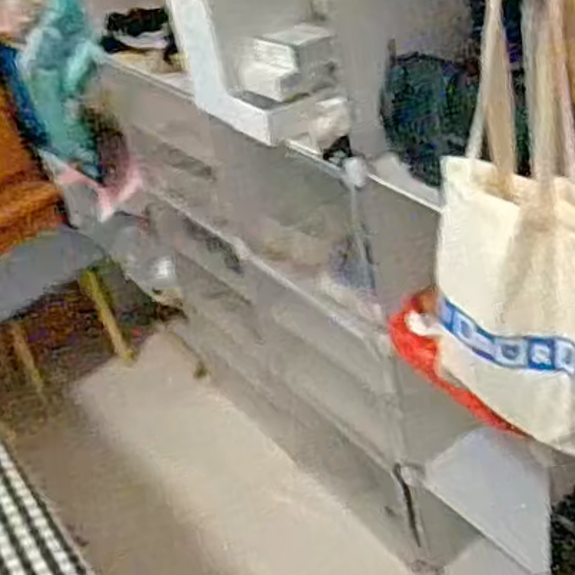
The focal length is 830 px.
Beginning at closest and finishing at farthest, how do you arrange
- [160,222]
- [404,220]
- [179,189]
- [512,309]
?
[512,309], [404,220], [179,189], [160,222]

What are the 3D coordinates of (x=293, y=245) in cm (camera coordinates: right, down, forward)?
(1.3, -7.1, 138.7)

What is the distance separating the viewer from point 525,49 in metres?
0.730

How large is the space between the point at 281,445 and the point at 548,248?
1.141 metres

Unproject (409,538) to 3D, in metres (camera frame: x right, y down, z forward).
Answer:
(0.242, 0.491, 1.615)

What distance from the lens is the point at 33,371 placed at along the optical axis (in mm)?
2199

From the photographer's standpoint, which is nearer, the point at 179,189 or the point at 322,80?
the point at 322,80

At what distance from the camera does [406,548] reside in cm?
161.5

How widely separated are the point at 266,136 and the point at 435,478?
0.621 meters

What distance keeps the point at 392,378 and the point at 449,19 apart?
56.9 cm

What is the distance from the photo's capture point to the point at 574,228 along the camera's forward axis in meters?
0.756

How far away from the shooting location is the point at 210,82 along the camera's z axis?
121.8 cm

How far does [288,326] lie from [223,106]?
1.503 feet

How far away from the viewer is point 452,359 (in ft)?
2.993

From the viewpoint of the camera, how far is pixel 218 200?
1.510 m

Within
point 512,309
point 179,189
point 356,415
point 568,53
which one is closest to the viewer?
point 568,53

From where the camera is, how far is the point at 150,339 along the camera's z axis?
229.5 centimetres

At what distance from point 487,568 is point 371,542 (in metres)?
0.234

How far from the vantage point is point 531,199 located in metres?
0.767

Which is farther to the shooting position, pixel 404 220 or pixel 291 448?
pixel 291 448

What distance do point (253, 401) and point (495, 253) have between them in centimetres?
122.0

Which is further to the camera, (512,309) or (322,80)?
(322,80)

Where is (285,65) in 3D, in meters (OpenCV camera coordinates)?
(-0.001, -0.314, 1.167)
